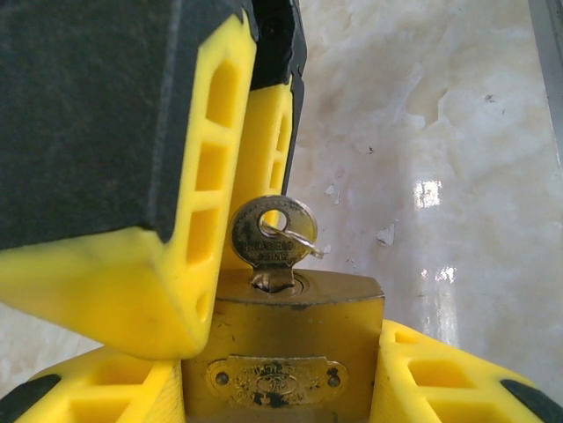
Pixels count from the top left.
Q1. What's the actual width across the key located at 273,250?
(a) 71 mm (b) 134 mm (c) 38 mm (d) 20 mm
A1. d

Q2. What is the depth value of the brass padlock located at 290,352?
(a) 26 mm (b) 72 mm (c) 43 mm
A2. b

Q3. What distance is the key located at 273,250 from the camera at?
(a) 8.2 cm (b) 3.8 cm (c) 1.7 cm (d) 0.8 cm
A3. a

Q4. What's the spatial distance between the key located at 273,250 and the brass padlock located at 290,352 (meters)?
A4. 0.023 m

